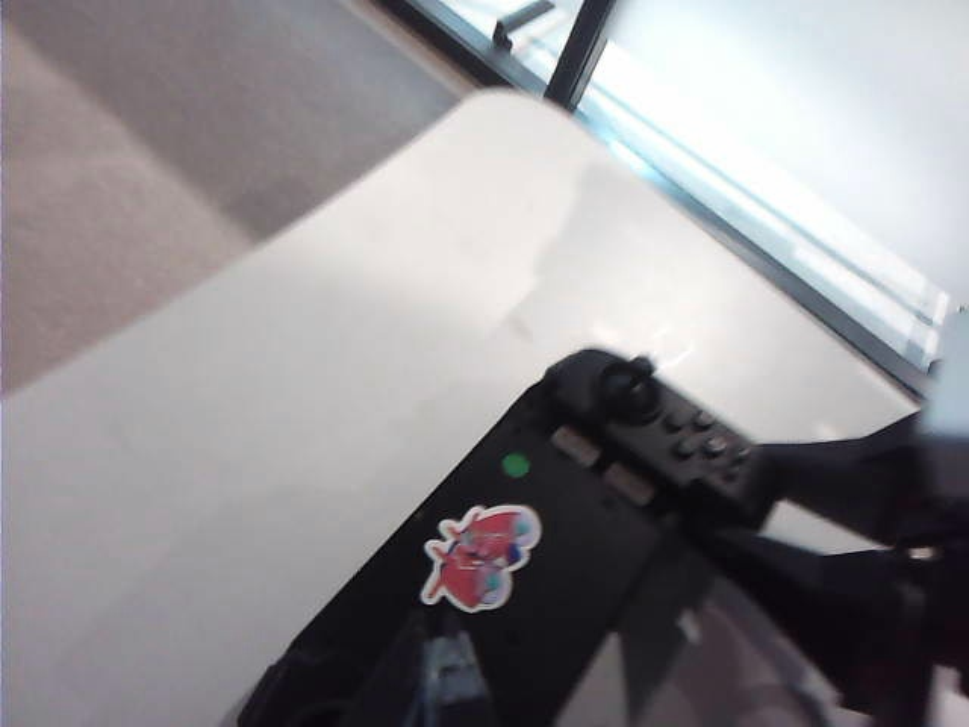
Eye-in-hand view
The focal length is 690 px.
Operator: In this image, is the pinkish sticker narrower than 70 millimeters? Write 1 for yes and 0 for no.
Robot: 1
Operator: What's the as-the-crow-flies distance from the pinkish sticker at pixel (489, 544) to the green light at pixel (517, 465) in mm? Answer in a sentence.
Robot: The Euclidean distance from the pinkish sticker at pixel (489, 544) to the green light at pixel (517, 465) measures 36 millimeters.
